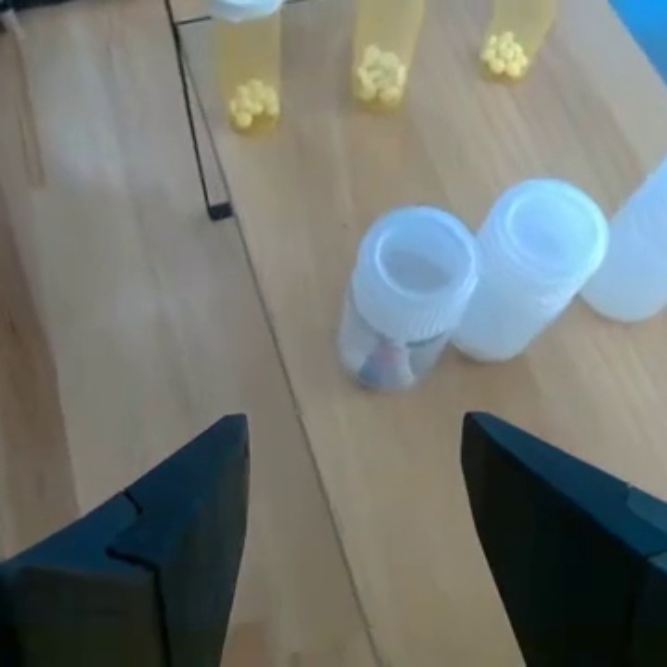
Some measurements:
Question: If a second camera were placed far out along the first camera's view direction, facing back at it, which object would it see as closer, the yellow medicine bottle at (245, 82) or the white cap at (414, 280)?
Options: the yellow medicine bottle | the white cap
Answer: the yellow medicine bottle

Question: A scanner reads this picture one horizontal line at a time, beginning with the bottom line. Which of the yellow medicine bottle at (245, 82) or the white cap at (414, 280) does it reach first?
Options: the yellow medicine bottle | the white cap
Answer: the white cap

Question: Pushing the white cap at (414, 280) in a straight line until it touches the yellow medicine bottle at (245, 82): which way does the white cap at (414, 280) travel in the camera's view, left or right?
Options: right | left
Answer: left

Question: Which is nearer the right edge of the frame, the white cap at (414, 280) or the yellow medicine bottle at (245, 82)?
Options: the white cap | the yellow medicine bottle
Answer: the white cap

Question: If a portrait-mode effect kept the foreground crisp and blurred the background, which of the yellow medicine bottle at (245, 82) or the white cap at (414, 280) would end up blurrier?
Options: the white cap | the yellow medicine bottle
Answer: the yellow medicine bottle

